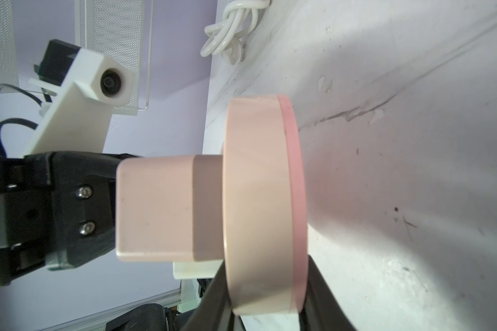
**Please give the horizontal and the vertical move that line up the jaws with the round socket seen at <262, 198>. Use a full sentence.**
You point straight at the round socket seen at <262, 198> after moving 2 mm to the left and 47 mm up.

